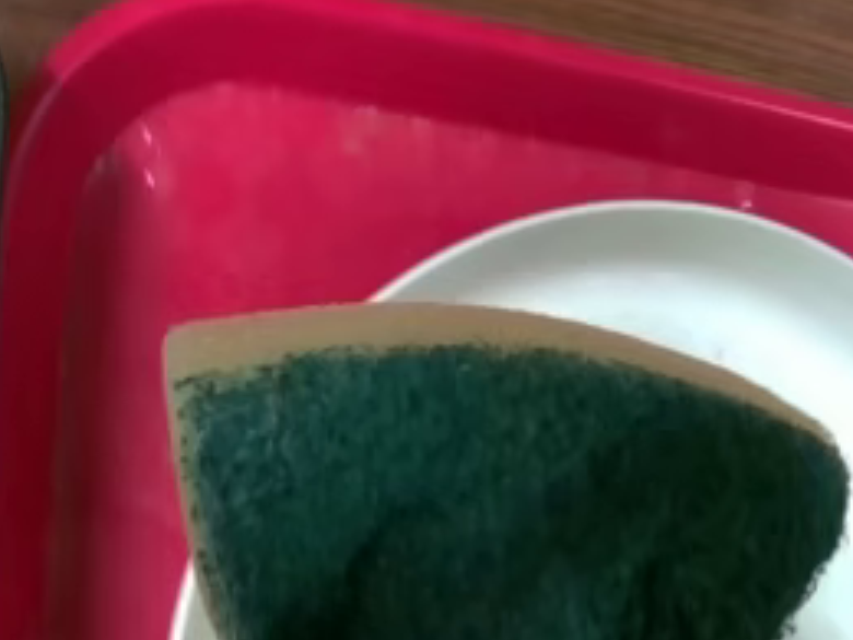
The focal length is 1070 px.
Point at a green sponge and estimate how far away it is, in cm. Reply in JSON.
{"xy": [516, 510], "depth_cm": 8.9}
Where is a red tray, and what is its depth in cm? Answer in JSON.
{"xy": [280, 132], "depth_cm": 20.0}
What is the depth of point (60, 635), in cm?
18.3
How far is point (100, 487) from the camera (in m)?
0.186
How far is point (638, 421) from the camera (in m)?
0.092
